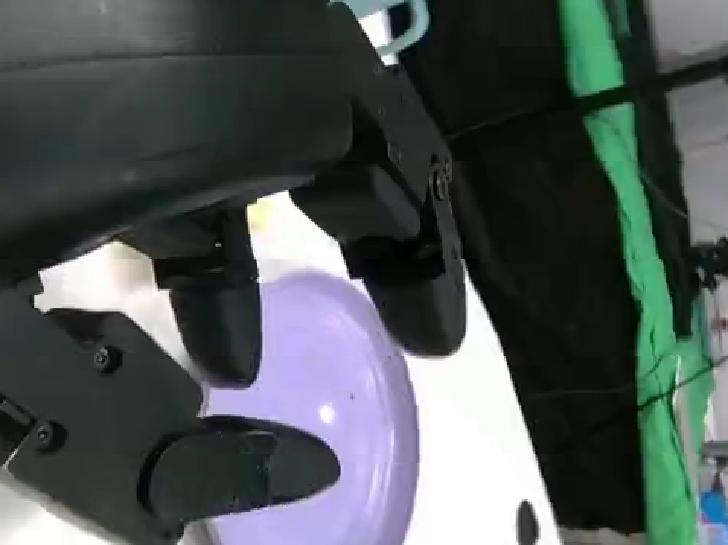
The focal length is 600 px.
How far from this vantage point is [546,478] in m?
0.946

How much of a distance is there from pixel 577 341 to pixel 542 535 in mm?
327

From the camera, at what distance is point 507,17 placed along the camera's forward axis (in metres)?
0.815

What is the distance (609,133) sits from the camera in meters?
0.818

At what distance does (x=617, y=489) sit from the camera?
2.924 ft

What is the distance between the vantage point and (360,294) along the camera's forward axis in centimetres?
38.1

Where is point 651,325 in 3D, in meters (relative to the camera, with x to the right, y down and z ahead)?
(0.408, 0.075, 0.846)

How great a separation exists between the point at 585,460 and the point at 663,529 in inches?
5.51

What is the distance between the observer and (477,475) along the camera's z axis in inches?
20.77

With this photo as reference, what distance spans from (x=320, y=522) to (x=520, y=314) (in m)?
0.623

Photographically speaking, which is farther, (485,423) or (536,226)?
(536,226)

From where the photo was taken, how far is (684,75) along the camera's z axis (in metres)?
0.747

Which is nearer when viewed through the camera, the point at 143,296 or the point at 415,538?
the point at 143,296

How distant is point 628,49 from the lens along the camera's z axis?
1.025 meters

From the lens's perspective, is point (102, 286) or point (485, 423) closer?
point (102, 286)

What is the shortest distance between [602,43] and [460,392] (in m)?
0.554

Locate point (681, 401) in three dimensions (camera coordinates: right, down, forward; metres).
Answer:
(0.512, 0.209, 0.952)
